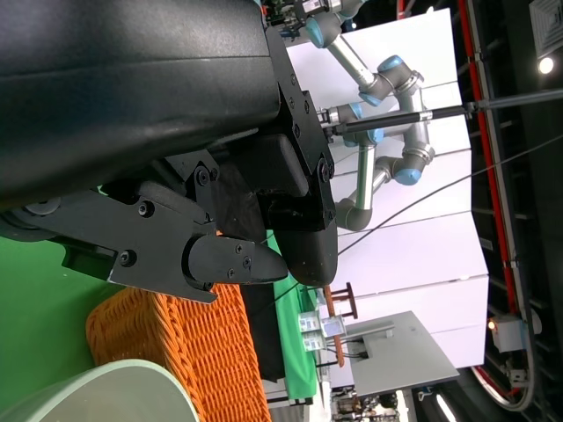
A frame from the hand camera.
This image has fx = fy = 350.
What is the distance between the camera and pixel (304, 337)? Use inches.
38
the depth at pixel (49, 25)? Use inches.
2
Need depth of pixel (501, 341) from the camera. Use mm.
4492
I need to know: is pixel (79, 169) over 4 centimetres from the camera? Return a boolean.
true
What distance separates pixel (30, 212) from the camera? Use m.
0.06
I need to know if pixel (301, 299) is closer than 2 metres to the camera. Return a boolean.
true
